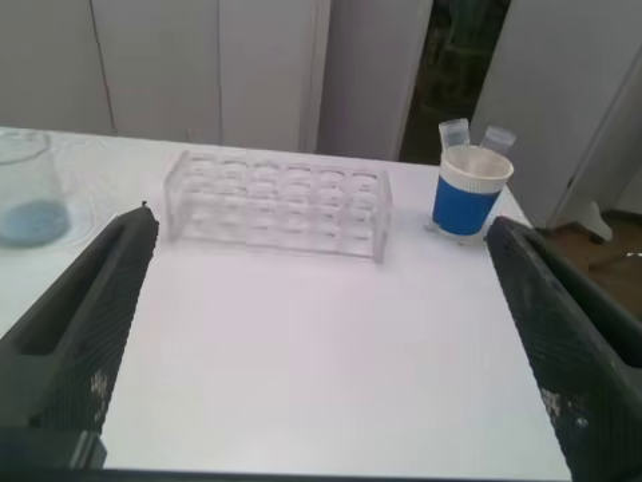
Query: Of pixel [30, 176] and pixel [305, 414], which one is farther from the camera?
Result: pixel [30, 176]
Query: What's the straight distance from pixel [516, 343] over to pixel [297, 67] (cm)?
Result: 91.2
Query: From where the camera is, is pixel [514, 426] the more distant one compared to pixel [516, 343]? (yes/no)
Result: No
Query: Which one is closer to the lens, pixel [343, 30] or pixel [7, 386], in this image?
Result: pixel [7, 386]
